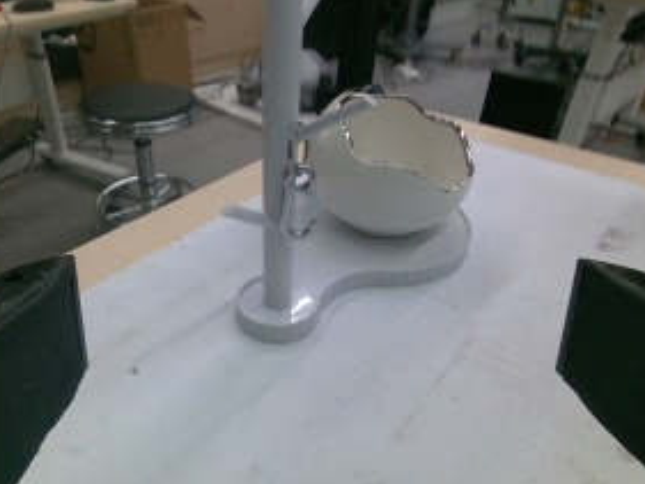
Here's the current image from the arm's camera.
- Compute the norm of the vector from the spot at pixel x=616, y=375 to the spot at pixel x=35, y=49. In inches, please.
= 76.2
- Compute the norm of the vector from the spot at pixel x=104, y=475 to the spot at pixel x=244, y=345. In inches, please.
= 4.5
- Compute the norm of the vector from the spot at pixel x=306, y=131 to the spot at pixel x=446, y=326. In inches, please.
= 7.0
